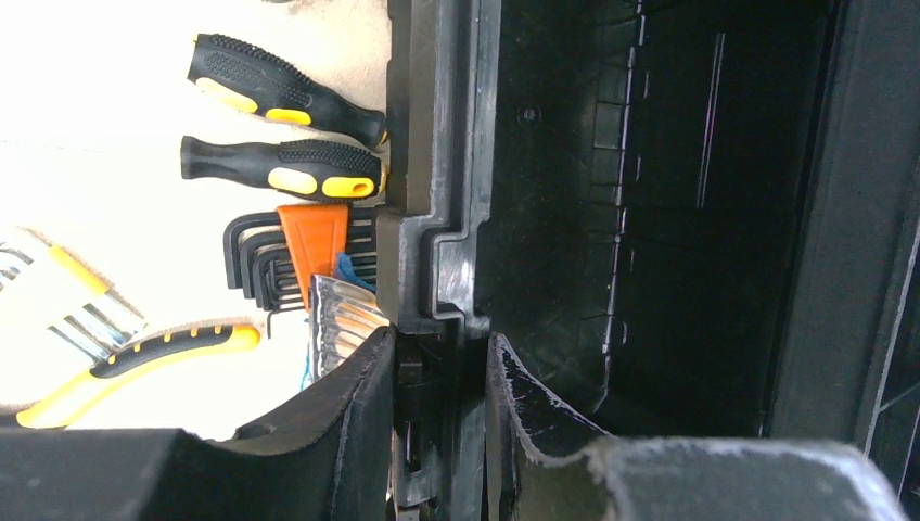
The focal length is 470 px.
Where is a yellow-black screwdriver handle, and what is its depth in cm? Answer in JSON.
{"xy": [254, 80], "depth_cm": 17.9}
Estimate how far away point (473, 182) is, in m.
0.12
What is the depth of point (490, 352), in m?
0.12
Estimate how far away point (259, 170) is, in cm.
19.0
